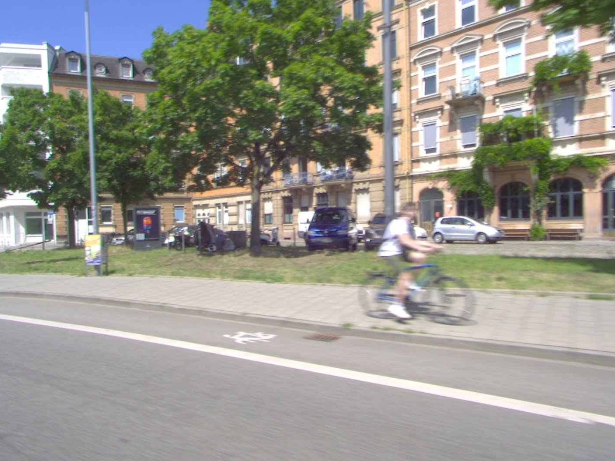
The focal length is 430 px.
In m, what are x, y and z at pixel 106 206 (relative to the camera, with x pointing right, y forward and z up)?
(-20.76, 44.04, 2.40)

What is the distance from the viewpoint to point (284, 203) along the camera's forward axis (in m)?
37.8

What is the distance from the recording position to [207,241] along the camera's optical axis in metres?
19.7

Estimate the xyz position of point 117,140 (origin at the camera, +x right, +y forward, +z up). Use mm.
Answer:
(-10282, 23153, 4690)

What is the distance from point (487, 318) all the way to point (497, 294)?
1749 millimetres

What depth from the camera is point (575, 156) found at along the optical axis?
22569 mm

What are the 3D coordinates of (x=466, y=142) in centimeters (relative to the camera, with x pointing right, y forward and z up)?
(991, 2688, 528)

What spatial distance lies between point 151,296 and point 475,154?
21361 millimetres

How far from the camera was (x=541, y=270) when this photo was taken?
9.53 meters

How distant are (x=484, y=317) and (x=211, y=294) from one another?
18.3 feet

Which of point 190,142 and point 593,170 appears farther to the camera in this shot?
point 593,170

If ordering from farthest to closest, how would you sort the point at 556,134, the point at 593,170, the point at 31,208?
the point at 31,208 → the point at 556,134 → the point at 593,170

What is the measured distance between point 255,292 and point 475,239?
1674 centimetres

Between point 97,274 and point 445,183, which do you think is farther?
point 445,183

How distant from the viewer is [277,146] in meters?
17.1

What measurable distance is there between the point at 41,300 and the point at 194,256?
27.9ft

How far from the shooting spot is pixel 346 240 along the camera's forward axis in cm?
1713

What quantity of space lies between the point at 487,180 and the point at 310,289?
19.3m

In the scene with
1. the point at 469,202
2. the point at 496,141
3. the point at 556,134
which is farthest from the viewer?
the point at 469,202

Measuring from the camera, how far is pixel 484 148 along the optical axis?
24847mm

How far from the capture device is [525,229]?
24.7 meters

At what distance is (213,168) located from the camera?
61.3 feet

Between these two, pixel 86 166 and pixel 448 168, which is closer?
pixel 86 166
